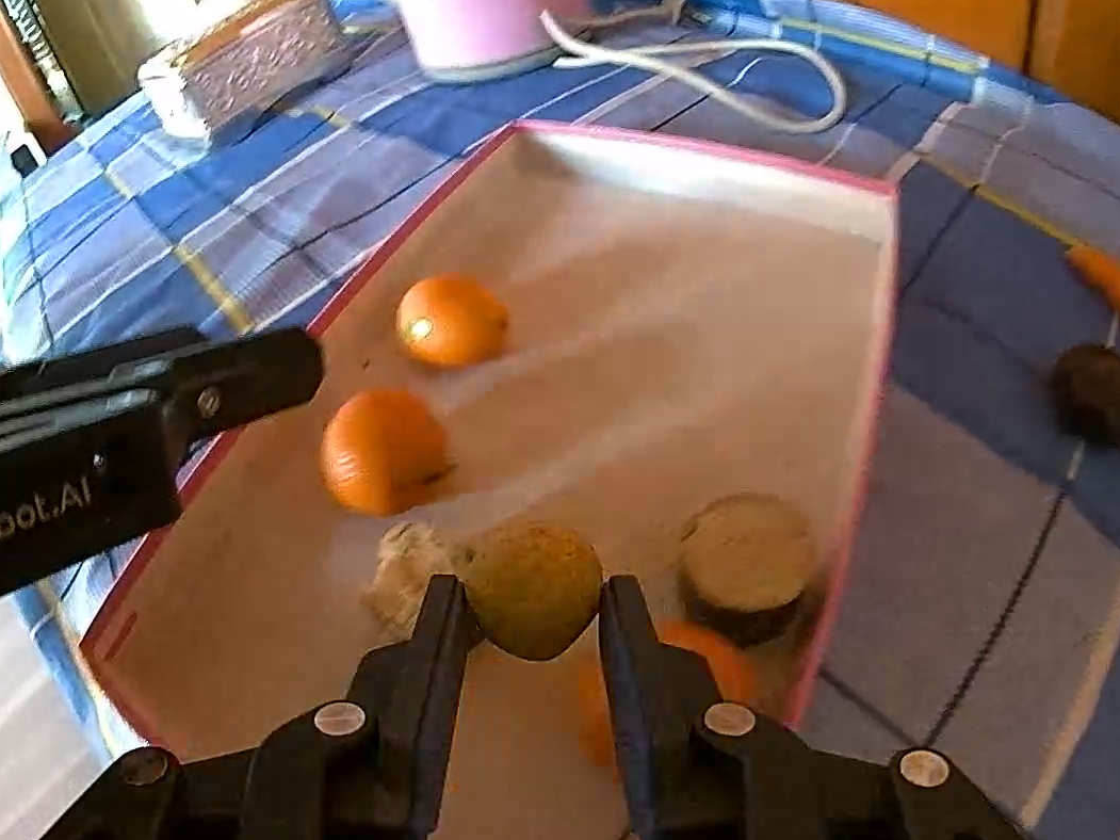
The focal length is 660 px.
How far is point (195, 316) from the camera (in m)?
0.308
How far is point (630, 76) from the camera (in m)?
0.387
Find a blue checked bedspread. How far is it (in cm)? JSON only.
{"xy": [139, 235], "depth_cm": 40.8}
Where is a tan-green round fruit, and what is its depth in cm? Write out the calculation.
Location: (535, 581)
Opposite edges: (510, 653), (551, 525)
Size in the image = √((551 - 510)² + (653 - 525)²) = 134 px
Physical size ≈ 2.4 cm
Distance = focal length × physical size / size in the image = 660 × 2.4 / 134 = 11.8 cm
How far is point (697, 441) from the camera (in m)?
0.205
